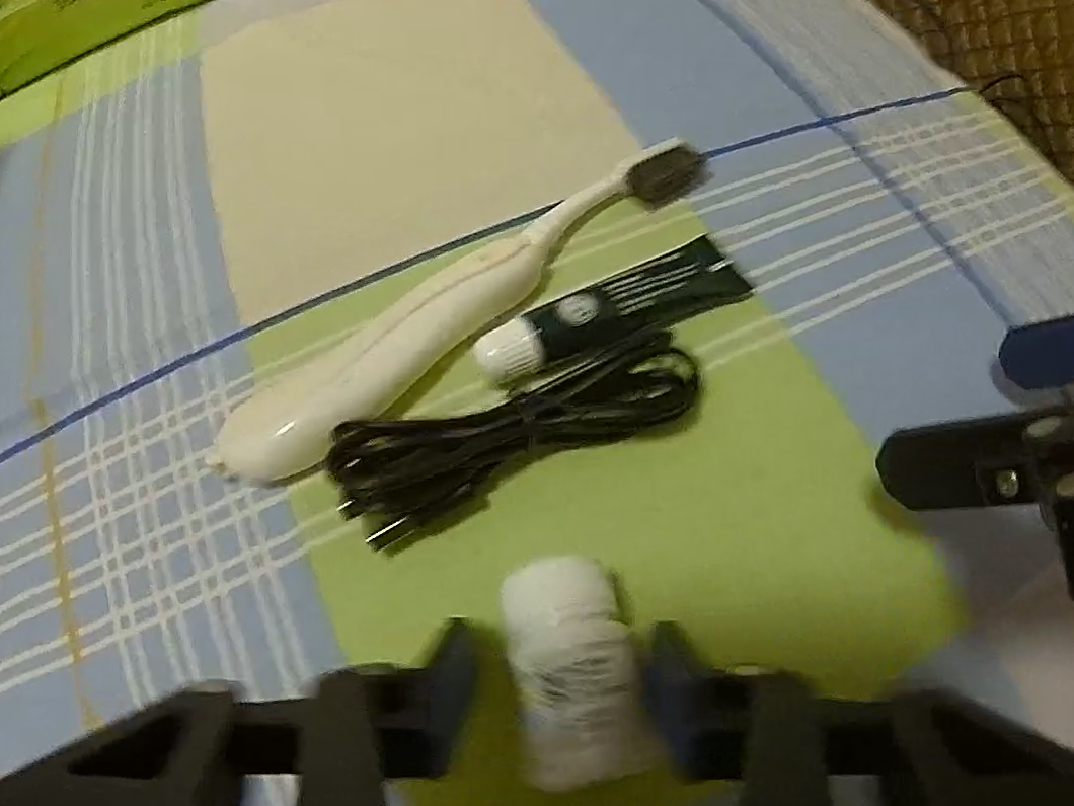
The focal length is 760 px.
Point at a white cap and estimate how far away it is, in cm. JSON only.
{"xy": [509, 353], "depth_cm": 19.7}
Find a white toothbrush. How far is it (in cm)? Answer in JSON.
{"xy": [278, 435], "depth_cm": 19.0}
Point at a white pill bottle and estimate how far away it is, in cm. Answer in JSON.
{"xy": [570, 650], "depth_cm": 13.9}
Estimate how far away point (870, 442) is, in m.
0.200
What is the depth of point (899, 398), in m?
0.206
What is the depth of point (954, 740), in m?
0.078
